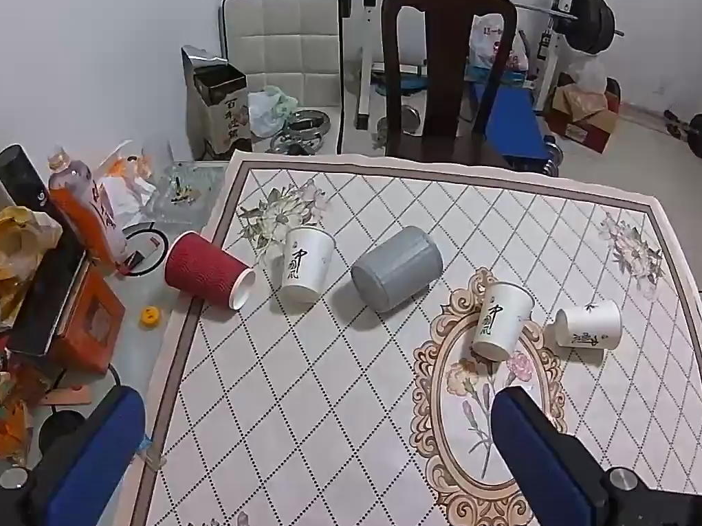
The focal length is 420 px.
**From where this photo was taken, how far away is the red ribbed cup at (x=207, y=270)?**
About 54.9 cm.

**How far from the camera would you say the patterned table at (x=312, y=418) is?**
About 49.3 cm.

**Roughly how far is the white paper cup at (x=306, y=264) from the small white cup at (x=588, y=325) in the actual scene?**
About 39.9 cm.

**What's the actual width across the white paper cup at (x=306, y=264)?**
About 6.3 cm.

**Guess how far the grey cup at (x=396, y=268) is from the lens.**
About 53.0 cm.

